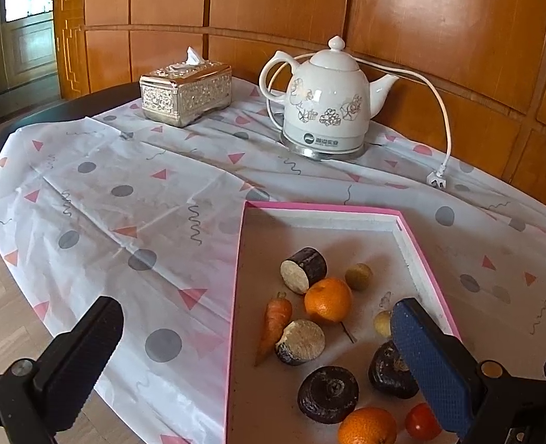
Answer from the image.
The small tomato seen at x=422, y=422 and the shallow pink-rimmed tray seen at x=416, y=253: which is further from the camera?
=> the shallow pink-rimmed tray
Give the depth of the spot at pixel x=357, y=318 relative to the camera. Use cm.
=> About 27.4 centimetres from the camera.
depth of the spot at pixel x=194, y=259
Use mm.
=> Around 316 millimetres.
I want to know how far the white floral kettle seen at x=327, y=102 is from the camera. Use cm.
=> Estimated at 46.1 centimetres.
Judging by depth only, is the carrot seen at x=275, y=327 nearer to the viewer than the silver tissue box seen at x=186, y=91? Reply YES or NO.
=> YES
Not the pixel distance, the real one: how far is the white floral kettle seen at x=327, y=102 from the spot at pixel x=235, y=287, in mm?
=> ~332 millimetres
